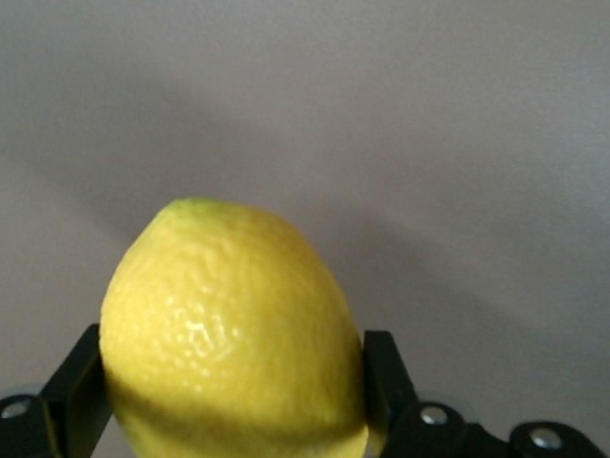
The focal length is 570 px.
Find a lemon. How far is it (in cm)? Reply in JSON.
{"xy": [231, 342], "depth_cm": 12.4}
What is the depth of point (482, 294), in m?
0.252
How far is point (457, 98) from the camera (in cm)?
24.0
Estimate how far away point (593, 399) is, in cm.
25.1
